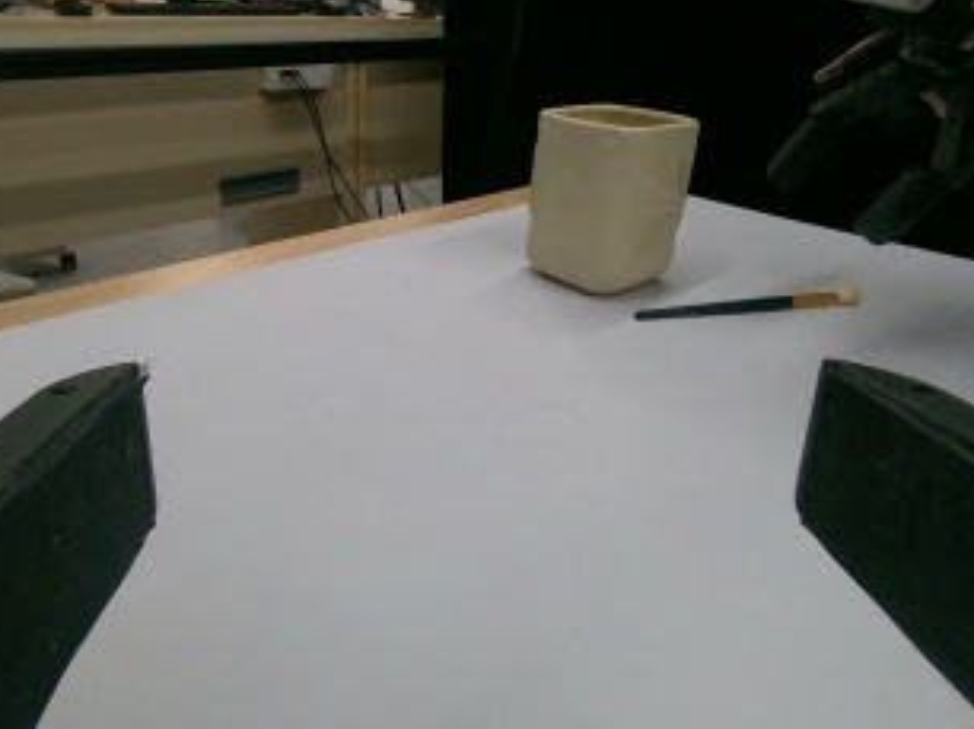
how wide the cup is (inches)?
about 3.9 in
